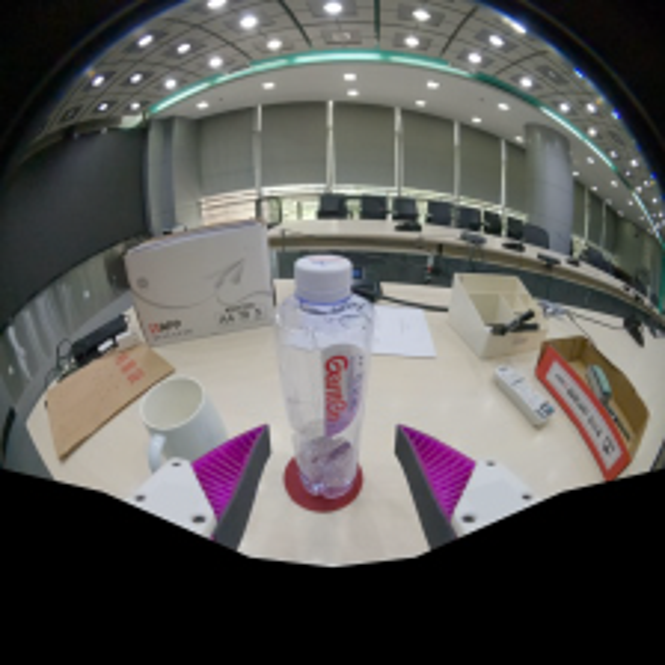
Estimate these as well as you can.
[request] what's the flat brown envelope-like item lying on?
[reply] the light-coloured table
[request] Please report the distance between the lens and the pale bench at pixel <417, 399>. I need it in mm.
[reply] 371
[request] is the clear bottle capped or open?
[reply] It's capped, with a white cap on top.
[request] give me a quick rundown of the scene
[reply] A gripper with two purple-ribbed fingers is facing a clear plastic bottle on a light table in a large meeting room. Around it are a white mug, some boxes, paper and a white power strip-like item. Behind are rows of desks with dark chairs, and tall windows with grey blinds.
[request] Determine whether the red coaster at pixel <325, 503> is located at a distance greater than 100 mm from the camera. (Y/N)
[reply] Y.
